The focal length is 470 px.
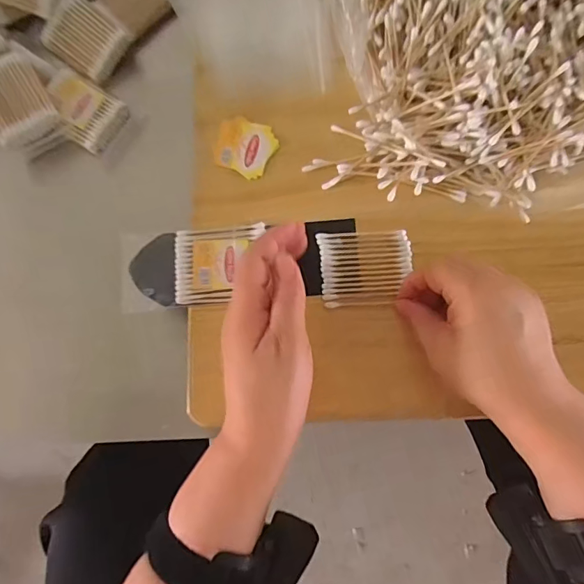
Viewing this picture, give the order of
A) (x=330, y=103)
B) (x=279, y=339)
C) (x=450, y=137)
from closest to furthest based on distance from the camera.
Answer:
(x=279, y=339), (x=450, y=137), (x=330, y=103)

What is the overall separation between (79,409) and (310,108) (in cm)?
41.1

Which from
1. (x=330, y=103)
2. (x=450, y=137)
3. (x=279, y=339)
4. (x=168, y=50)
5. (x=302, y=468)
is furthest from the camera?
(x=302, y=468)

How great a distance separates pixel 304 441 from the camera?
826 millimetres

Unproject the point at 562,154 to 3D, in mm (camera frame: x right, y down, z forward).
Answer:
(213, -109, 368)

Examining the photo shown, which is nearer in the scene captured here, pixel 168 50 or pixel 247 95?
pixel 247 95

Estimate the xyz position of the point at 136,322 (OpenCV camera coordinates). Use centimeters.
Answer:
(-18.9, 3.7, 56.5)

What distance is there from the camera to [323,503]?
0.808 meters

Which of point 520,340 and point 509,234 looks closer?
point 520,340

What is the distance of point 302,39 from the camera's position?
40.5cm

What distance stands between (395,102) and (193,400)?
0.291m

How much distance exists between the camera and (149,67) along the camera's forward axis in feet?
1.551

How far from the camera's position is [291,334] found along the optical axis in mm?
274

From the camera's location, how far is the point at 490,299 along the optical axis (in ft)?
0.968

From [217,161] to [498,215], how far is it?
233mm

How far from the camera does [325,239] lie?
0.375 metres

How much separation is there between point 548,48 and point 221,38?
0.857ft

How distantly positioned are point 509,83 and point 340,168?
140 mm

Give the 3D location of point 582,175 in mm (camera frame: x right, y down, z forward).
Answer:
(236, -94, 378)

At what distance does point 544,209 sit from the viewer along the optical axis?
0.376 metres

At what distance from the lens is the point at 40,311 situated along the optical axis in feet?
1.620

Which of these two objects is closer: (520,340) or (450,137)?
(520,340)

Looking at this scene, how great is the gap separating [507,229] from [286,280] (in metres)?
0.200
